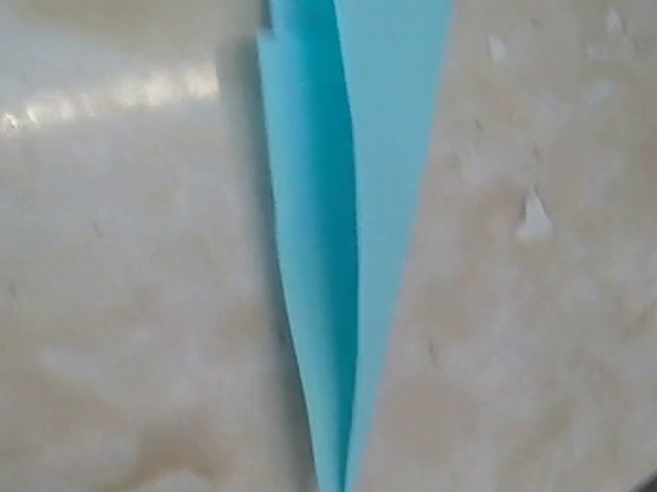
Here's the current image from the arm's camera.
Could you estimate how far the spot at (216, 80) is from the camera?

12.9 cm

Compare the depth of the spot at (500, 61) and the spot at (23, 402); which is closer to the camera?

the spot at (23, 402)

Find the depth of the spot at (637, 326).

23.0 cm

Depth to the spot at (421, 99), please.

15.9 cm

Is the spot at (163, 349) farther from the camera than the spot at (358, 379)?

nope

